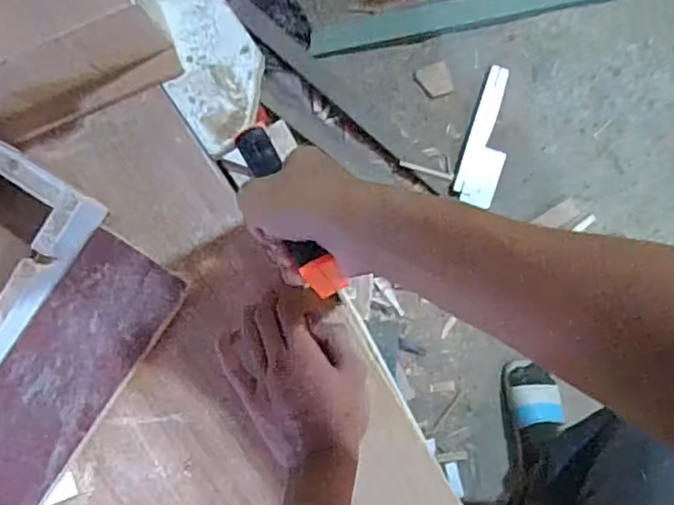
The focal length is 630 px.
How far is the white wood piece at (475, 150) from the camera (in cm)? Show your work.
Opposite edges: (507, 68), (465, 203)
Physical span ~ 28.8 cm
Span in the image = sqrt((507 - 465)**2 + (203 - 68)**2) = 141 px
Distance from the camera = focal length * physical span / span in the image = 630 * 28.8 / 141 = 128.7 cm
